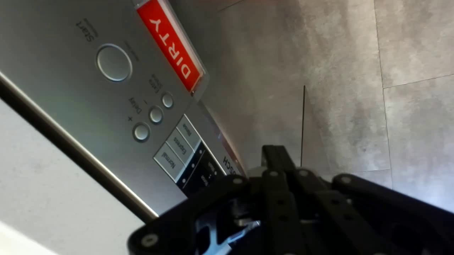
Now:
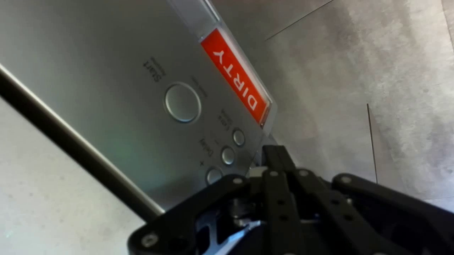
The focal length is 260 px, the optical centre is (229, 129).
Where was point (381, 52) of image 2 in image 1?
[321, 39]
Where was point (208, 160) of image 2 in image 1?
[136, 117]
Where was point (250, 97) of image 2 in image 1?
[184, 66]
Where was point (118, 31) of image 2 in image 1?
out of view
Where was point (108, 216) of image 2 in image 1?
[37, 155]
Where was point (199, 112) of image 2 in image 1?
[130, 74]
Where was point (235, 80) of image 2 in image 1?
[170, 48]
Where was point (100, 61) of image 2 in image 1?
[31, 15]
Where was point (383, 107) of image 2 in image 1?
[318, 90]
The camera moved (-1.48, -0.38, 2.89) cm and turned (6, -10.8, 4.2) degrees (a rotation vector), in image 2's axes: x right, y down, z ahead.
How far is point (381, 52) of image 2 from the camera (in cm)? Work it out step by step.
Same point in image 1: (321, 39)
Lens distortion: small
Corrected for the turn = (321, 39) rotated by (-6, 10.8, -4.2) degrees = (370, 54)
Disparity in x = 370 - 381 = -11 px
Pixels from centre = 370 - 229 = 141 px
Depth = (focal length * move right - pixels from centre * move ahead) / disparity = (260 * (-1.48) - 141 * 2.89) / (-11) = (-384.8 - 407.49) / (-11) = -792.29 / (-11) = 72.0 cm
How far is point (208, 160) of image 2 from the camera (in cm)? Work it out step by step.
Same point in image 1: (136, 117)
Lens distortion: small
Corrected for the turn = (136, 117) rotated by (-6, 10.8, -4.2) degrees = (189, 149)
Disparity in x = 189 - 208 = -19 px
Pixels from centre = 189 - 229 = -40 px
Depth = (focal length * move right - pixels from centre * move ahead) / disparity = (260 * (-1.48) - (-40) * 2.89) / (-19) = (-384.8 - (-115.6)) / (-19) = -269.2 / (-19) = 14.2 cm
